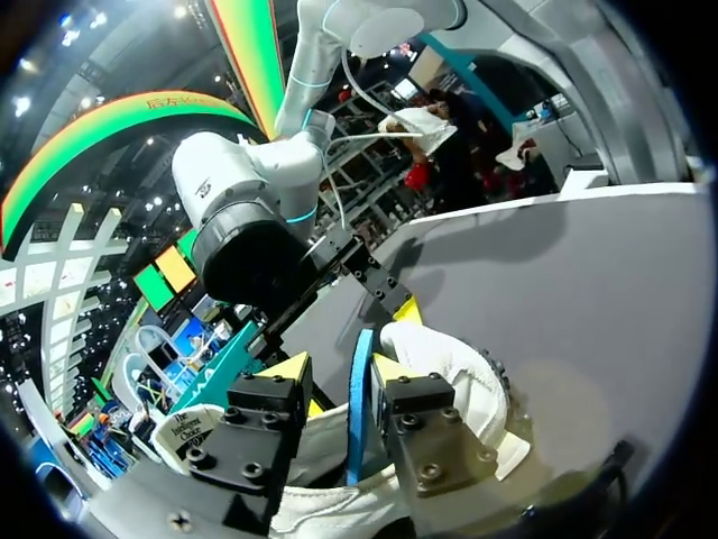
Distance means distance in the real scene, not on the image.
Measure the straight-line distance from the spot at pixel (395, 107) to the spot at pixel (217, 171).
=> 260.7 centimetres
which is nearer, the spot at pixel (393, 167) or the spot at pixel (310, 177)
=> The spot at pixel (310, 177)
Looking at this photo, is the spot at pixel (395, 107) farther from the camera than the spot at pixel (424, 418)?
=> Yes
